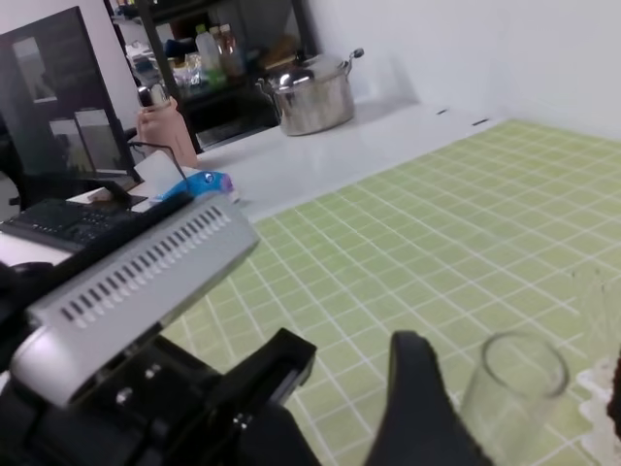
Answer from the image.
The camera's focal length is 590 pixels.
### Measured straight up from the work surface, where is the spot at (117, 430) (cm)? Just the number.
23.0

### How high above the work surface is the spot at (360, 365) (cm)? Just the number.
0.0

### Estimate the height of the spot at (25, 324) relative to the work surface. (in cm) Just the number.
28.5

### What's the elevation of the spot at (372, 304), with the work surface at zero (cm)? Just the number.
0.0

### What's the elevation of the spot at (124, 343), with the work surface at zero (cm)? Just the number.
26.9

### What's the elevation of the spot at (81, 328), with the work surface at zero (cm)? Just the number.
27.9

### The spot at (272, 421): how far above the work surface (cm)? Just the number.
20.0

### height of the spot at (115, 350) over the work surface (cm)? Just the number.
26.9

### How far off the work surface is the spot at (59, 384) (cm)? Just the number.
27.0

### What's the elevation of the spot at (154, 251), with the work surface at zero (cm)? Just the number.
28.4

